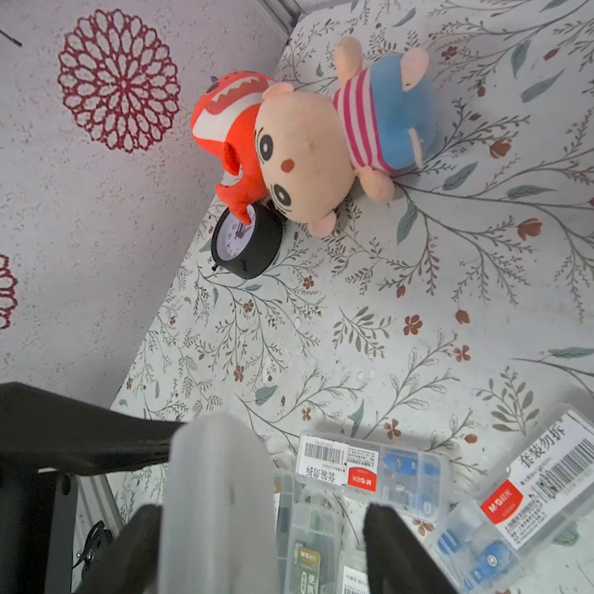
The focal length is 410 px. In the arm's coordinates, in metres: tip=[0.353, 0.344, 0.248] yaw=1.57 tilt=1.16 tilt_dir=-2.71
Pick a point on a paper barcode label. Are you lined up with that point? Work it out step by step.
Paper barcode label: at (570, 456)
Going straight down, the gripper lands at: (267, 531)
Error right in the picture ≈ 0.031 m
Error up in the picture ≈ 0.040 m
Picture right, in the arm's axes = (cos(yaw), sin(yaw)) = (cos(1.57), sin(1.57)) = (0.001, 1.000)
Picture up, in the arm's axes = (-sin(yaw), cos(yaw)) = (-1.000, 0.001)
Move = error right * picture right + error up * picture up = 0.031 * (0.001, 1.000) + 0.040 * (-1.000, 0.001) = (-0.040, 0.031) m
Target = tip + move = (0.353, 0.344) + (-0.040, 0.031) = (0.313, 0.375) m
Distance to move = sqrt((-0.040)^2 + 0.031^2) = 0.051 m
Lined up (within 0.02 m)? 0.051 >= 0.02, so no
